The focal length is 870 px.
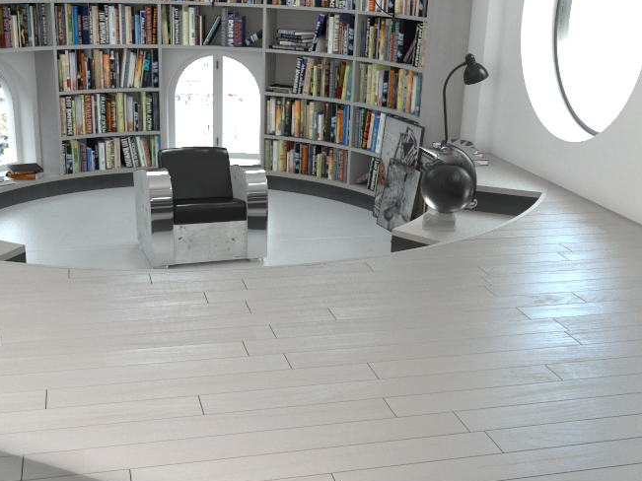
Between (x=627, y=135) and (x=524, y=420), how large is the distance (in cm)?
283

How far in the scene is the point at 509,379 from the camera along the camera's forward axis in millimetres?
3001

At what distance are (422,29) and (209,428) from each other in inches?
189

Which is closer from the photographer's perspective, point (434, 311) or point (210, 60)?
point (434, 311)

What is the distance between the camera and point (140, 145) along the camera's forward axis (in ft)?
26.4

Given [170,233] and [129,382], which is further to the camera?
[170,233]

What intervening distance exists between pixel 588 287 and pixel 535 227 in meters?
0.94

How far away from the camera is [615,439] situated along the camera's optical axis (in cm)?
264

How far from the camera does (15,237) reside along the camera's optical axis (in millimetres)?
6531

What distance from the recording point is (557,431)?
2.68m

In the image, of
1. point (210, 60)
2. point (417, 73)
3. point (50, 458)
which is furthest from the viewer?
point (210, 60)

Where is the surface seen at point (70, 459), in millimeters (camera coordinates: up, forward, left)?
(-611, 2412, 698)

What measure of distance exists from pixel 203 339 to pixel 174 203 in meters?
2.93

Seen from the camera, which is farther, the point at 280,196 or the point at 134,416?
the point at 280,196

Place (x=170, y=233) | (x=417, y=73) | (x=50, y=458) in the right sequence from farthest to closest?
(x=417, y=73), (x=170, y=233), (x=50, y=458)

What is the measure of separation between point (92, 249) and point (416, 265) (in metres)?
3.04

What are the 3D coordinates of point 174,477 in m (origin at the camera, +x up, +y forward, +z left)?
(-0.64, 2.35, 0.40)

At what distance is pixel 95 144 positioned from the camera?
7868 millimetres

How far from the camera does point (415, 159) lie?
684cm

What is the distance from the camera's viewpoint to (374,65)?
7370mm

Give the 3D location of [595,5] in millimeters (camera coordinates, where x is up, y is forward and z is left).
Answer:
(8120, 30551, -9471)

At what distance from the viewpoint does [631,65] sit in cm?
2192

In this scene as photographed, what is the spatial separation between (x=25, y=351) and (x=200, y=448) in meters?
0.92
